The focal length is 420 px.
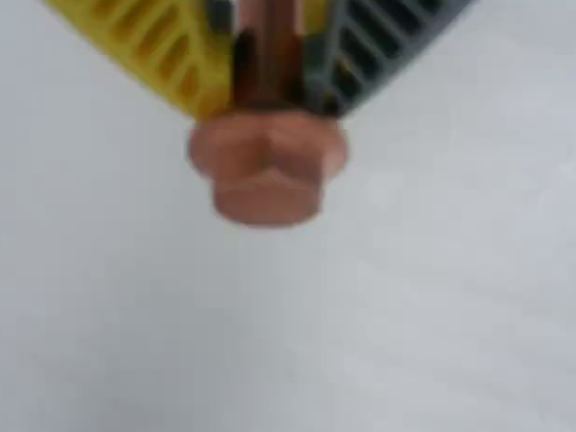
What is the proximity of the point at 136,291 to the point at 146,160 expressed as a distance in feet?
0.226

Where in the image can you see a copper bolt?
[266,172]

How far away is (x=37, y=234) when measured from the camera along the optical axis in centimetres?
21.1

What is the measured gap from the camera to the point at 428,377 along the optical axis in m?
0.243

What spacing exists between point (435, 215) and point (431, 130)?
0.051 m

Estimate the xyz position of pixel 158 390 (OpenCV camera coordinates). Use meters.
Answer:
(-0.065, 0.088, 0.212)

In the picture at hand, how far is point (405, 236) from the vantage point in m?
0.249

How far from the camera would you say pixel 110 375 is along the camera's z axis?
209mm

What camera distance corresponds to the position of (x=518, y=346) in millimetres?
255

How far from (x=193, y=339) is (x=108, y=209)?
0.263 feet

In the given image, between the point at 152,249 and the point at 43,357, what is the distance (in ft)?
0.237

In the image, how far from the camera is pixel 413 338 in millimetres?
244

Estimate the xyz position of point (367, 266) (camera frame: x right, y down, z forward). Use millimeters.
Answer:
(45, 29, 243)

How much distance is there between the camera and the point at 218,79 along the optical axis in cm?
8.1

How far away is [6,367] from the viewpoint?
0.200 m
